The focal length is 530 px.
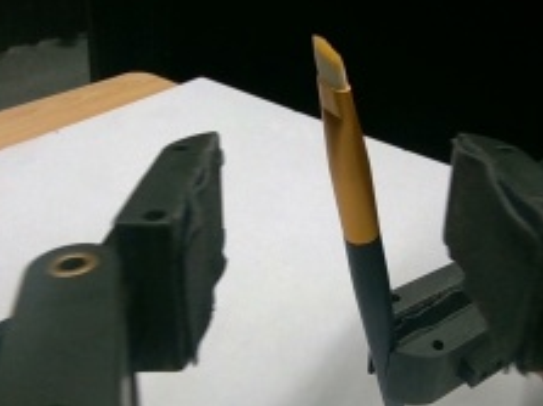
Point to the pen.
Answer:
[349,190]

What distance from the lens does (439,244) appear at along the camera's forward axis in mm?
390

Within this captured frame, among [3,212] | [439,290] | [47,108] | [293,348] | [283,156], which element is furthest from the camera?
[47,108]

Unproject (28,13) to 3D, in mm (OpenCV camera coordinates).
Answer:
(-1056, -827, 2345)

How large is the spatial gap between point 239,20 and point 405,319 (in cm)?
114.2

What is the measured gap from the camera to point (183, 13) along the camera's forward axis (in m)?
1.31

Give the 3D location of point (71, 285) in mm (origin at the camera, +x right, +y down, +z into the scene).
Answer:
(-27, 11, 72)

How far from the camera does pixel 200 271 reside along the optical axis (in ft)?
0.29

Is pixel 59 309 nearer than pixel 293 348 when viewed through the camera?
Yes

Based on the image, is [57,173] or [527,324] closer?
[527,324]

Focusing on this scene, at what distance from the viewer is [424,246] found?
15.13 inches

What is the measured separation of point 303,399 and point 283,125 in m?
0.32

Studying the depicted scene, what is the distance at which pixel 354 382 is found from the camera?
277 millimetres

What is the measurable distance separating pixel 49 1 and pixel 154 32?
1.29m

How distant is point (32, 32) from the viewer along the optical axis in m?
2.40

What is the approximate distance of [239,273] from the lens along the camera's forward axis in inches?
13.42

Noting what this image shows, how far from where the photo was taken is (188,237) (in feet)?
0.27

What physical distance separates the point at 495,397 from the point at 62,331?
274mm
